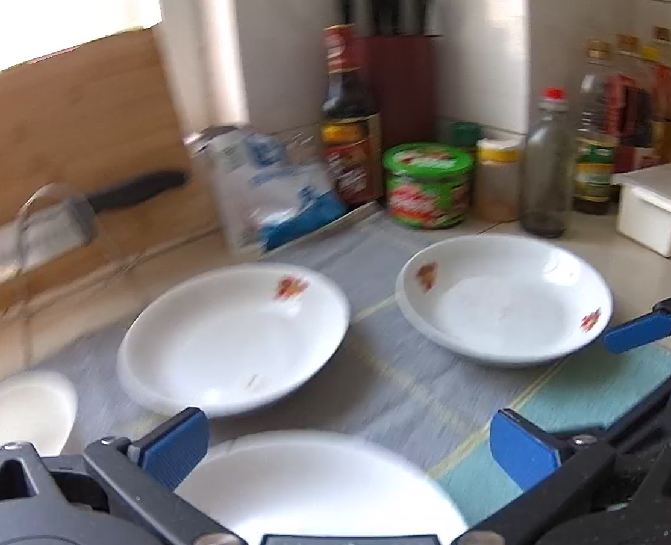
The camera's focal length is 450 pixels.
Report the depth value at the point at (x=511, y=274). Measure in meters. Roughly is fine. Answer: 0.39 meters
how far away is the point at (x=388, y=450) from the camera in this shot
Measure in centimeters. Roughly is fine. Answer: 25 centimeters
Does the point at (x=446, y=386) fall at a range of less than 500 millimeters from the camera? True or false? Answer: true
